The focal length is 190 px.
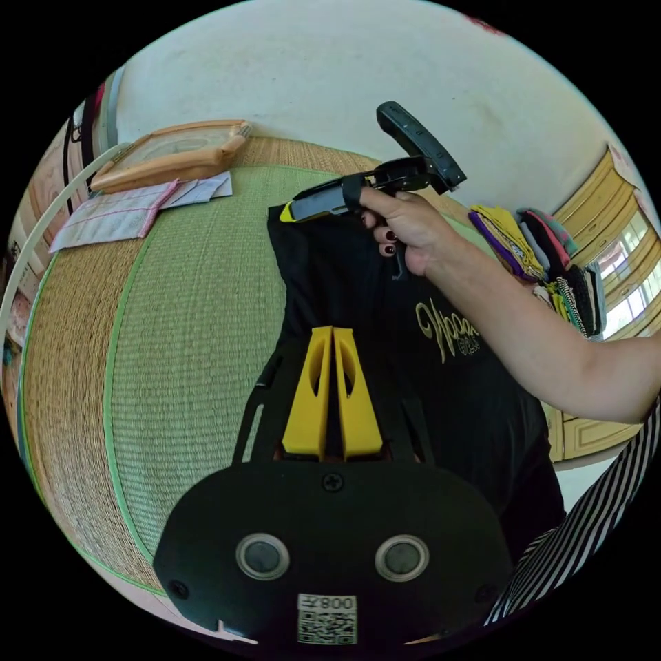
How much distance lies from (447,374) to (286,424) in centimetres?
26.3

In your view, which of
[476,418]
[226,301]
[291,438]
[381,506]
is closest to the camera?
[381,506]

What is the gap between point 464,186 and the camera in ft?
2.155

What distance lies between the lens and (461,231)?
542 millimetres

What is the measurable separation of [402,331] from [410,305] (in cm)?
5.3

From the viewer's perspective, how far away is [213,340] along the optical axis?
0.171 m

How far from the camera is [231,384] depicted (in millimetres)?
162

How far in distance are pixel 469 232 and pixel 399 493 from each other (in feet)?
2.873

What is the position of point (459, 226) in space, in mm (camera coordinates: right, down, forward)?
(467, -405, 554)

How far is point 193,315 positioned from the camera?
173 millimetres

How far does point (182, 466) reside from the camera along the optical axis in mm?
115

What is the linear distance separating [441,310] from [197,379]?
1.178ft

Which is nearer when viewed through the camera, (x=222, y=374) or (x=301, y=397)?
(x=301, y=397)

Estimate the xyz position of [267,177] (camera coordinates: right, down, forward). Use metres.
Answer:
(-0.135, -0.329, 0.308)

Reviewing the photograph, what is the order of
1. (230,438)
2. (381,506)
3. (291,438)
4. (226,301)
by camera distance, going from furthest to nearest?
(226,301) > (230,438) > (291,438) > (381,506)

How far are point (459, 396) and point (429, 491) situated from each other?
0.261 m

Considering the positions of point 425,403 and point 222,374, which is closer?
point 222,374

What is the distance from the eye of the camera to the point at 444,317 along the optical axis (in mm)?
298

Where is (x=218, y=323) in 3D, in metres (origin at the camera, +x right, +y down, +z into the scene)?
(-0.117, -0.014, 0.179)

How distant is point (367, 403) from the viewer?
0.076 meters

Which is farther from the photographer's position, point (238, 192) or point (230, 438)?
point (238, 192)

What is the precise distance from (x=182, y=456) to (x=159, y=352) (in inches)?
4.01

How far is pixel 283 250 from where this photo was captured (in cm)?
23.3
